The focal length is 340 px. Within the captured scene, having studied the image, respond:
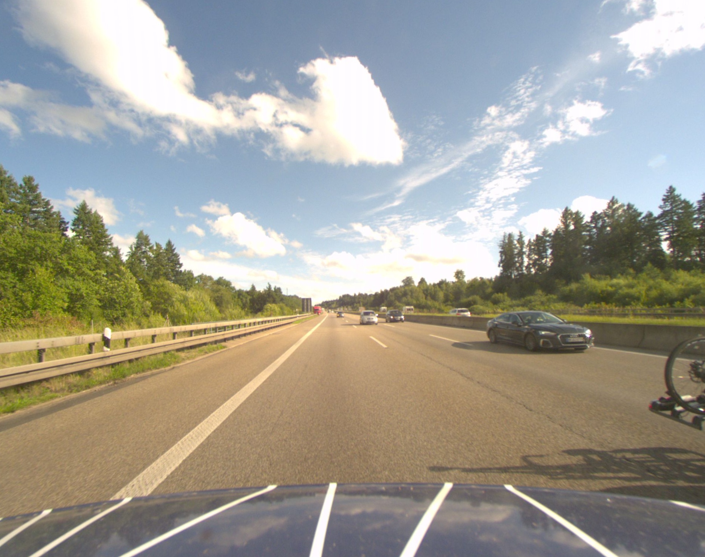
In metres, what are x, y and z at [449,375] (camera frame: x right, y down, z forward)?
(2.41, 2.45, 8.51)

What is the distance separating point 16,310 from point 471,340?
873 inches

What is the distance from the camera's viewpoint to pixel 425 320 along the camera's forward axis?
38899mm

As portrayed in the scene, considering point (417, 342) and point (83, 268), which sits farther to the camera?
point (83, 268)

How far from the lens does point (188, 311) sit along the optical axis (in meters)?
42.1

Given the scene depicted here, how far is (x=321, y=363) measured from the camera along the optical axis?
35.1 ft

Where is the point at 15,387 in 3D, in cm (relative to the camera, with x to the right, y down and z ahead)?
(-571, 185, 533)

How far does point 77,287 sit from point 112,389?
41978 millimetres

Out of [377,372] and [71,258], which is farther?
[71,258]

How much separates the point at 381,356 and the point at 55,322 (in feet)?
49.7

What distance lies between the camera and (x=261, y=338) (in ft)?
68.8

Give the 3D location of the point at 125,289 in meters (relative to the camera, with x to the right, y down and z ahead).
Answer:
(-44.51, 2.22, 64.54)

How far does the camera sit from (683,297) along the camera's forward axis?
63.0 meters

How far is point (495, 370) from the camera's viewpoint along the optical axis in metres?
8.97

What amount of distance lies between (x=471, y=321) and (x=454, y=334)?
6.90 metres

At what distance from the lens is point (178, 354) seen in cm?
1170

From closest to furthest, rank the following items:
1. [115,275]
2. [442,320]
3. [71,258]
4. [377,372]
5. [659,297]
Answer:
[377,372]
[442,320]
[71,258]
[659,297]
[115,275]

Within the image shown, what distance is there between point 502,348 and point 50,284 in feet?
73.5

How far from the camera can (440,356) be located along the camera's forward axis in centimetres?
1192

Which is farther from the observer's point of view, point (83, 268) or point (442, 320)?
point (83, 268)

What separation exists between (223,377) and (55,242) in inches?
1773

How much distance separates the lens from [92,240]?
6903 centimetres

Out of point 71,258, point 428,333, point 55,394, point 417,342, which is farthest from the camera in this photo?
point 71,258
